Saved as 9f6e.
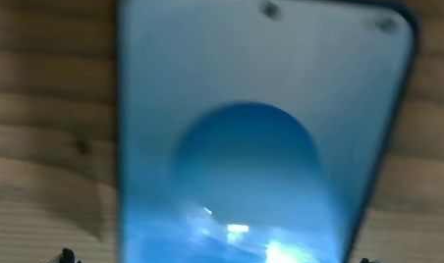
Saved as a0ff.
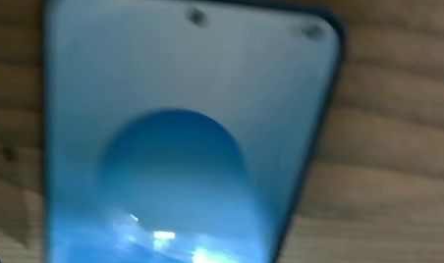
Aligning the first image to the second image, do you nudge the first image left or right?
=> left
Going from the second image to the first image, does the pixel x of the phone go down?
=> no
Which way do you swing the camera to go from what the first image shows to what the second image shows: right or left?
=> right
